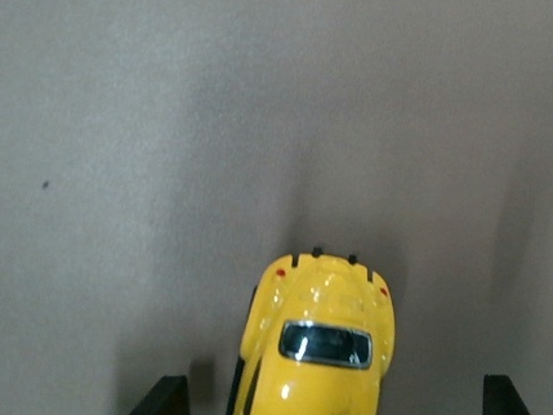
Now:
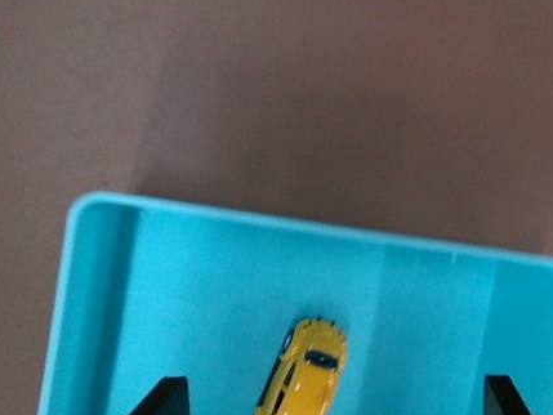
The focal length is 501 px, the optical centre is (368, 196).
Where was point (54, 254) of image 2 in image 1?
out of view
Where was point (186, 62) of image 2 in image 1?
out of view
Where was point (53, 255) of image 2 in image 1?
out of view
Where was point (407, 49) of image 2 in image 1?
[317, 189]
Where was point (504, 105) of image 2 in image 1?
out of view
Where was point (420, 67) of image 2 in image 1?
[350, 229]
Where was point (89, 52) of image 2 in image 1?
out of view
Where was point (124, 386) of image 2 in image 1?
out of view
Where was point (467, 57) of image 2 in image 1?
[469, 197]
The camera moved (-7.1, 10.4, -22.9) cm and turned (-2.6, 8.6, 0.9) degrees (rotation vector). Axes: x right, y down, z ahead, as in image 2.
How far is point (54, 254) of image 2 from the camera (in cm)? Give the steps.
Same point in image 1: out of view, so can't triangulate
Depth by eye ≈ 32.0 cm
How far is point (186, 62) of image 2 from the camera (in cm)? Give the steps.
Same point in image 1: out of view, so can't triangulate
Depth by eye ≈ 33.6 cm
